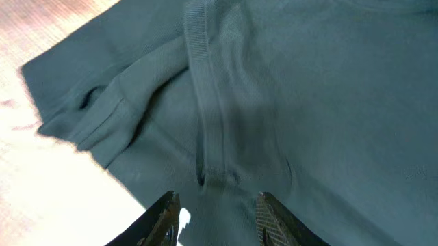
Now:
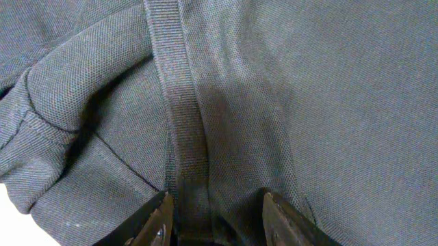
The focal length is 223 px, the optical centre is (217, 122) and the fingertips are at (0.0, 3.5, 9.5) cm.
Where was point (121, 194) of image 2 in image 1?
[168, 156]
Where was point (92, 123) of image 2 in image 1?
[148, 110]
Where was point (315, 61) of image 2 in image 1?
[296, 70]
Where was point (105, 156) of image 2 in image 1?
[158, 132]
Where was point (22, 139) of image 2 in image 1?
[117, 115]
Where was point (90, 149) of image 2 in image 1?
[148, 127]
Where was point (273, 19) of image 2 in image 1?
[266, 42]
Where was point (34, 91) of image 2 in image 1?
[124, 88]
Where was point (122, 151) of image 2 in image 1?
[168, 129]
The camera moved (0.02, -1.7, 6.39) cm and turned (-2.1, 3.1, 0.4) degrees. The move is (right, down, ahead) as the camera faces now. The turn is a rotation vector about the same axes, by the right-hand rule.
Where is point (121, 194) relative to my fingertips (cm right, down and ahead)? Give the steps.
In image 1: (168, 156)
Lens distortion: small
Without the rotation = (168, 156) rotated by (2.1, -3.1, -0.4) degrees = (156, 148)
Disparity in y = 148 − 194 = -46 px
Pixels from centre = 148 − 122 = 26 px
Depth = (focal length × move down − pixels from centre × move ahead) / disparity = (223 × (-1.7) − 26 × 6.39) / (-46) = (-379.1 − 166.14) / (-46) = -545.24 / (-46) = 11.9 cm
Right of the camera = (x − centre x) × depth / focal length = (121 − 217) × 11.9 / 223 = -5.1 cm
Down from the camera = (y − centre y) × depth / focal length = (194 − 122) × 11.9 / 223 = 3.8 cm
Offset = (right, down, depth) − fingertips = (-5.1, 3.8, 11.9) − (0.0, 3.5, 9.5) = (-5.1, 0.3, 2.4) cm
Is that point where the fingertips would close? no
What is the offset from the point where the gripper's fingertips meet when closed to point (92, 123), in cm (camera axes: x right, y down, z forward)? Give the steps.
In image 1: (148, 110)
Lens distortion: small
Without the rotation = (148, 110) rotated by (2.1, -3.1, -0.4) degrees = (134, 102)
Disparity in x = 134 − 92 = 42 px
Pixels from centre = 134 − 217 = -83 px
Depth = (focal length × move right − pixels from centre × move ahead) / disparity = (223 × 0.02 − (-83) × 6.39) / 42 = (4.46 − (-530.37)) / 42 = 534.83 / 42 = 12.7 cm
Right of the camera = (x − centre x) × depth / focal length = (92 − 217) × 12.7 / 223 = -7.1 cm
Down from the camera = (y − centre y) × depth / focal length = (123 − 122) × 12.7 / 223 = 0.1 cm
Offset = (right, down, depth) − fingertips = (-7.1, 0.1, 12.7) − (0.0, 3.5, 9.5) = (-7.1, -3.4, 3.2) cm
Is that point where the fingertips would close? no
